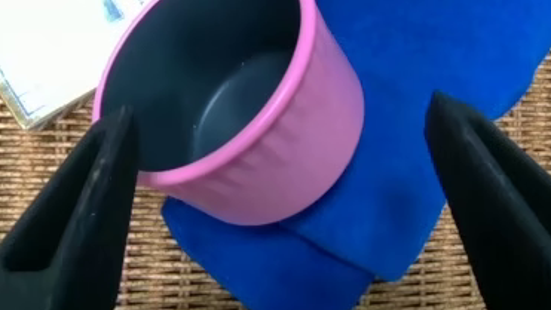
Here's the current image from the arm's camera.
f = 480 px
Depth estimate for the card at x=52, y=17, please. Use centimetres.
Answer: 18.7 centimetres
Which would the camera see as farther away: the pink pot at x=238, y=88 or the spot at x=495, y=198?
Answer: the pink pot at x=238, y=88
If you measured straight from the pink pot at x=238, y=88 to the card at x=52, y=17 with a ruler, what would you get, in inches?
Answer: 3.3 inches
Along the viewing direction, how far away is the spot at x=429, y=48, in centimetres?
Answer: 19.0 centimetres
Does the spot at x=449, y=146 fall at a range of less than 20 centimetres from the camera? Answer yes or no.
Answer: yes
